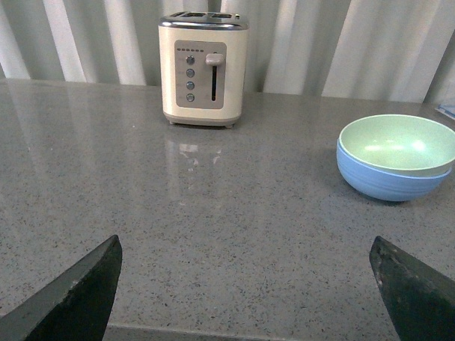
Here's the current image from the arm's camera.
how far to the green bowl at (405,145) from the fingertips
About 42.5 cm
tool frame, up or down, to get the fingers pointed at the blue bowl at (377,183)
Down
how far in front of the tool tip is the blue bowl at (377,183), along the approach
About 23.2 cm
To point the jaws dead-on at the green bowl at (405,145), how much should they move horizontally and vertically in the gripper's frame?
26.5 cm right / 9.5 cm down
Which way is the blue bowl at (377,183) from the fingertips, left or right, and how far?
18.7 cm right
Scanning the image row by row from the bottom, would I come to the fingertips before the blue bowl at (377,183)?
Yes
